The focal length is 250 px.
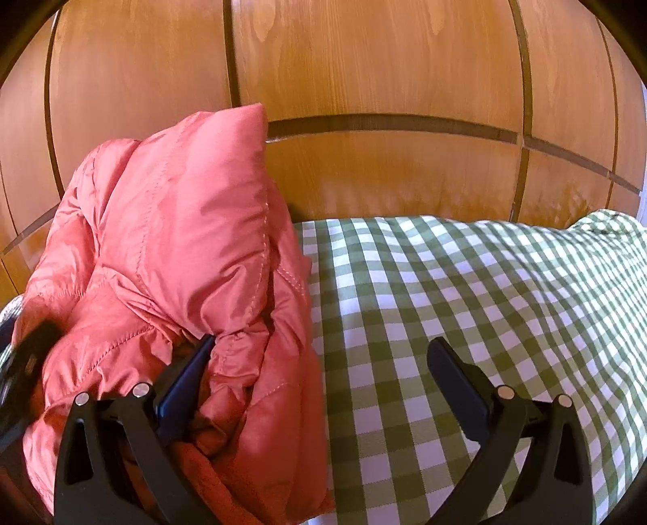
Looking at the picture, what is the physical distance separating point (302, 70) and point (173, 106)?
0.606 feet

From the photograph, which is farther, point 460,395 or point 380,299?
point 380,299

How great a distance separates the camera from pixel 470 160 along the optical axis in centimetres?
30.2

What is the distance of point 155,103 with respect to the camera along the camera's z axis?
237 millimetres

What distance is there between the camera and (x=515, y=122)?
252 millimetres

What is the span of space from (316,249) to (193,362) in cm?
23.4

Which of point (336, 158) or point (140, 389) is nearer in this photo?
point (140, 389)

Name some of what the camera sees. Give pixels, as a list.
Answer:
- green checked bedcover (465, 303)

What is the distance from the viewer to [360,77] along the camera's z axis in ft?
0.791

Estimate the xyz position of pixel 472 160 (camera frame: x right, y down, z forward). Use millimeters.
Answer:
(222, -166, 300)

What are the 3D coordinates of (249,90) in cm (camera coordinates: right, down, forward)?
(-9.4, -23.0, 24.9)

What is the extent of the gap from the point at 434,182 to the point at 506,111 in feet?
0.589

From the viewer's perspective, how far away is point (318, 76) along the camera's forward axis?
0.241 m

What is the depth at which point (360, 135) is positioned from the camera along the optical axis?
292 millimetres

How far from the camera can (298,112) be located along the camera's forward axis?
0.272m

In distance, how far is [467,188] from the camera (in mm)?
328

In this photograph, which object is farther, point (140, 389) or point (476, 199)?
point (476, 199)

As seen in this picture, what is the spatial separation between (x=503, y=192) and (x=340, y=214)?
283 millimetres
